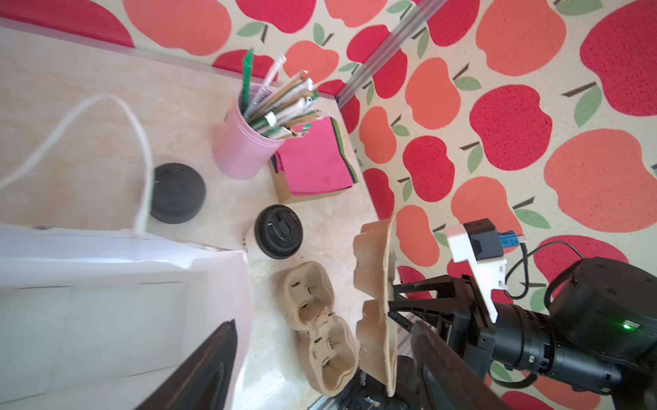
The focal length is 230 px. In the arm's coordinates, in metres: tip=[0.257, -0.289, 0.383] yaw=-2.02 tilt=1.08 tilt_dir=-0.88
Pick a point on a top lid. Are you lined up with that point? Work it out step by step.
Top lid: at (279, 232)
Going straight down, the gripper lands at: (179, 325)
Error right in the picture ≈ 0.096 m
Error up in the picture ≈ 0.127 m
Picture right, in the arm's axes = (cos(yaw), sin(yaw)) = (cos(-2.02), sin(-2.02)) = (-0.434, -0.901)
Picture up, in the arm's axes = (-sin(yaw), cos(yaw)) = (0.901, -0.434)
Move = error right * picture right + error up * picture up = 0.096 * (-0.434, -0.901) + 0.127 * (0.901, -0.434) = (0.073, -0.142) m
New position = tip + move = (0.257, -0.289) + (0.073, -0.142) = (0.330, -0.431) m
Length of the move = sqrt(0.073^2 + (-0.142)^2) = 0.160 m
Lined up (within 0.02 m)? 0.160 >= 0.02, so no
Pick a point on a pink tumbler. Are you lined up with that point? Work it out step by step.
Pink tumbler: at (243, 150)
Going straight down, the gripper lands at: (179, 325)
Error right in the picture ≈ 0.022 m
Error up in the picture ≈ 0.263 m
Picture right, in the arm's axes = (cos(yaw), sin(yaw)) = (cos(-2.02), sin(-2.02)) = (-0.434, -0.901)
Picture up, in the arm's axes = (-sin(yaw), cos(yaw)) = (0.901, -0.434)
Move = error right * picture right + error up * picture up = 0.022 * (-0.434, -0.901) + 0.263 * (0.901, -0.434) = (0.227, -0.134) m
New position = tip + move = (0.257, -0.289) + (0.227, -0.134) = (0.484, -0.423) m
Length of the move = sqrt(0.227^2 + (-0.134)^2) = 0.264 m
Lined up (within 0.02 m)? 0.264 >= 0.02, so no
